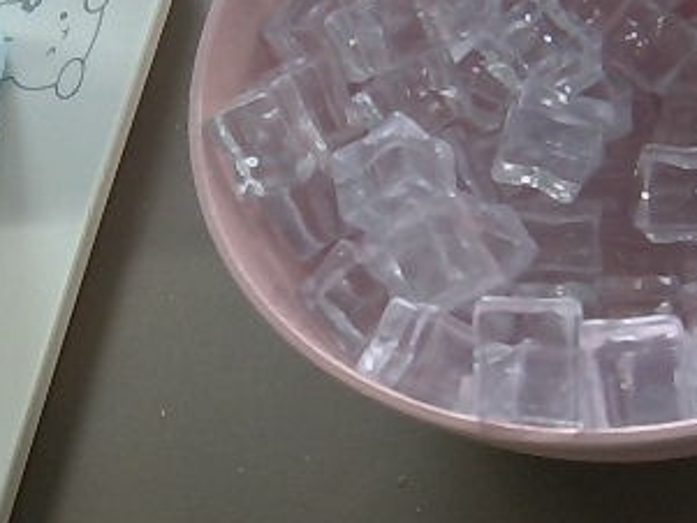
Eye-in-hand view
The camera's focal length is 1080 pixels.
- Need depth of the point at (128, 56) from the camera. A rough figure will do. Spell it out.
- Four hundred eighteen millimetres
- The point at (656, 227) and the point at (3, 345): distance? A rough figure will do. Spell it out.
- Two hundred twenty-seven millimetres
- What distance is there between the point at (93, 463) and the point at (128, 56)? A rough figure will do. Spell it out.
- One hundred sixty-three millimetres
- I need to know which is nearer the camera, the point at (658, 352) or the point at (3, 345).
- The point at (658, 352)
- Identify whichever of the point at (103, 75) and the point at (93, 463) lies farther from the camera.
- The point at (103, 75)
